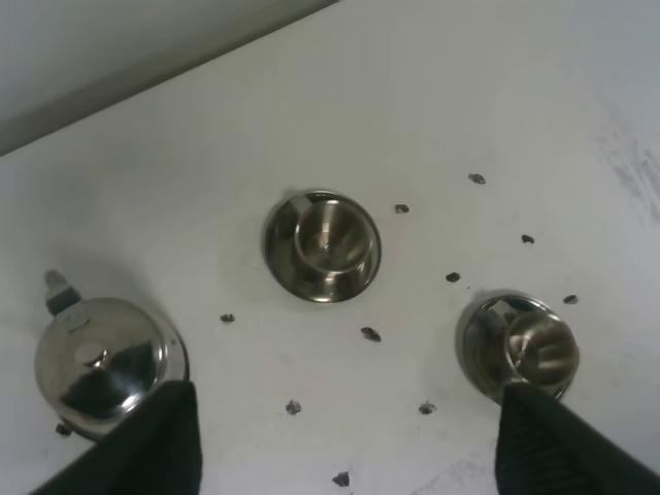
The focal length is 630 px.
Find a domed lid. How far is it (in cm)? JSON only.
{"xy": [104, 353], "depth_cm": 37.4}
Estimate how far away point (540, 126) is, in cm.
56.5
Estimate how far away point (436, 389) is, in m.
0.484
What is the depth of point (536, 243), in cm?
53.1
